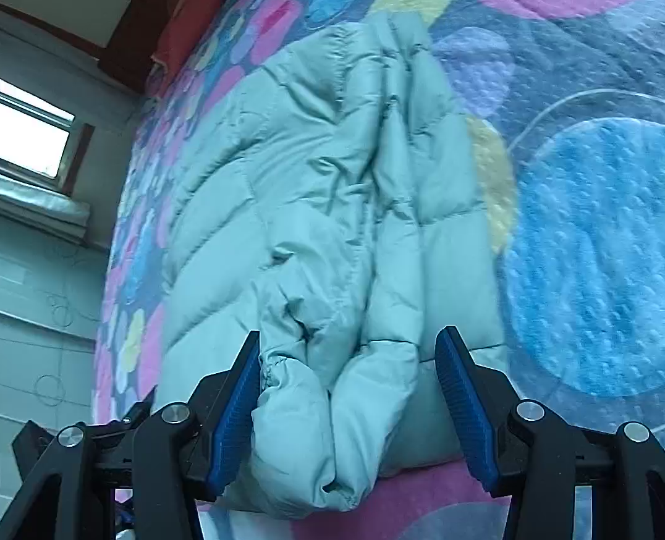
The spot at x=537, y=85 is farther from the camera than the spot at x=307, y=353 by 23 millimetres.
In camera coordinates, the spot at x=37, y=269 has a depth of 2009 millimetres.
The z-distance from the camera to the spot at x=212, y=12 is 1101 millimetres.
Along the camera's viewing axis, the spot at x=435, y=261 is 150 millimetres out.
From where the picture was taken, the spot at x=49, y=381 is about 1736 millimetres away.
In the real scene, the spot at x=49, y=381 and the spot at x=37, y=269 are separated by 778 millimetres, point to point.
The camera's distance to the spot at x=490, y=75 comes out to 177 millimetres.
